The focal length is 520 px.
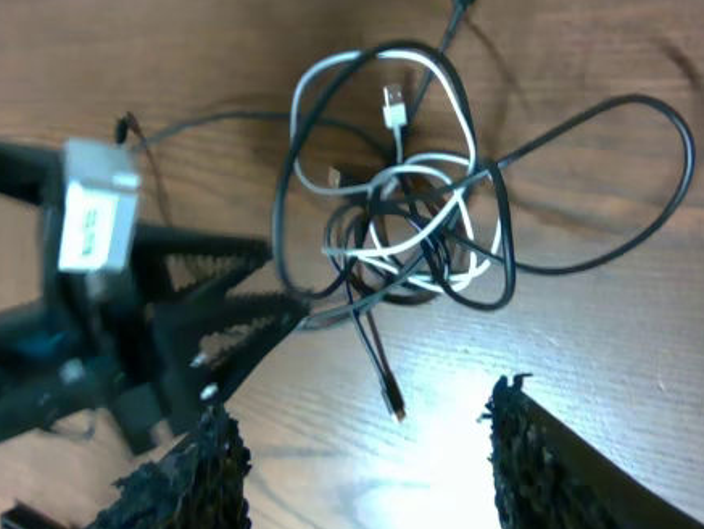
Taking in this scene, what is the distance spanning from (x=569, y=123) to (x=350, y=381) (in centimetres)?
23.0

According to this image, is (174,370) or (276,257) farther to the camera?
(276,257)

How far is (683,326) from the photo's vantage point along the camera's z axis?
287 mm

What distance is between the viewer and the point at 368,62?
35.5cm

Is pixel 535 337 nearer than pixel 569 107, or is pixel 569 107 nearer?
pixel 569 107

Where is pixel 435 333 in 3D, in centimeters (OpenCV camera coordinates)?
(5.7, 4.6, 35.6)

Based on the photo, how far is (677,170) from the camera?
0.919 feet

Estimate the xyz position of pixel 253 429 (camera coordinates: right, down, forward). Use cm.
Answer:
(-8.3, 13.9, 44.2)

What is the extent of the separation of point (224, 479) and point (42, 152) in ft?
0.57

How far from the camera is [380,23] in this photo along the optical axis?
0.35 m

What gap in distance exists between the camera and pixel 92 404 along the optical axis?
0.781 ft

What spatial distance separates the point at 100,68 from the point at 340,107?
0.856 ft

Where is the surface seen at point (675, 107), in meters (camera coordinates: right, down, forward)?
(0.173, -0.084, 0.277)

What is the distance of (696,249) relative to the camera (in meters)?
0.28

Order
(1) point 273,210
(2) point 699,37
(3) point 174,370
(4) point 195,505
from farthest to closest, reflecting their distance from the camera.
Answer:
(1) point 273,210, (2) point 699,37, (3) point 174,370, (4) point 195,505

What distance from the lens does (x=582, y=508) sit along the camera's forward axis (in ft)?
0.20

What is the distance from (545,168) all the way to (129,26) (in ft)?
1.24

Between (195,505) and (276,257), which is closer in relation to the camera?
(195,505)

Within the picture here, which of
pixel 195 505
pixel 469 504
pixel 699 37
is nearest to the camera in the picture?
pixel 195 505

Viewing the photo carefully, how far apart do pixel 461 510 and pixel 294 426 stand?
0.464 ft

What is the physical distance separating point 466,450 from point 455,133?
0.693ft

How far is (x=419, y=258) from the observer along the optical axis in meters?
0.35

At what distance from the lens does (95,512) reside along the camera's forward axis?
1.838ft
